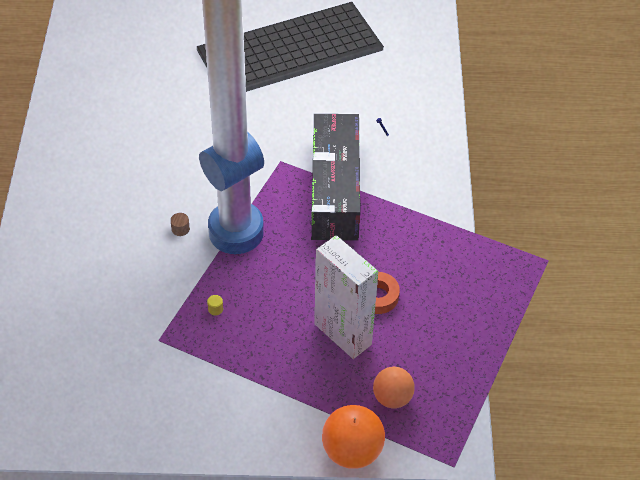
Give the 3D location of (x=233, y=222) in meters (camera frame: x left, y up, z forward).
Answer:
(0.129, 0.026, 1.752)

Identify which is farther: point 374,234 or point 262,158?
point 374,234

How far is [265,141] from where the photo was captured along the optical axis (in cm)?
193.6

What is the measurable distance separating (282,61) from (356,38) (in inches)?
5.55

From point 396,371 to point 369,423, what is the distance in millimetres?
99

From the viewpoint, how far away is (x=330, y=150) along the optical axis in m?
1.83

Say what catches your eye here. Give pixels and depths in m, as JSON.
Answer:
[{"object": "ball", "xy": [393, 387], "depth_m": 1.585}]

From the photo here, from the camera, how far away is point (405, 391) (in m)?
1.59

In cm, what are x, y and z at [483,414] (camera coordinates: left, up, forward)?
(-22.5, -24.0, 162.4)

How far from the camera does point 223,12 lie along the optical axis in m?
1.43

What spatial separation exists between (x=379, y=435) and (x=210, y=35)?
1.823 ft

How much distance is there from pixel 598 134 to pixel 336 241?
151.3 cm

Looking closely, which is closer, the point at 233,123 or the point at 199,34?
the point at 233,123

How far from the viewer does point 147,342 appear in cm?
168.9

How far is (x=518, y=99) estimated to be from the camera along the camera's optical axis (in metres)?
2.98

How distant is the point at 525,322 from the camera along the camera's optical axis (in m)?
2.56

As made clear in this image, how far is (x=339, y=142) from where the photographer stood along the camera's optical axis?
184.2cm

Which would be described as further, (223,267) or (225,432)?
(223,267)
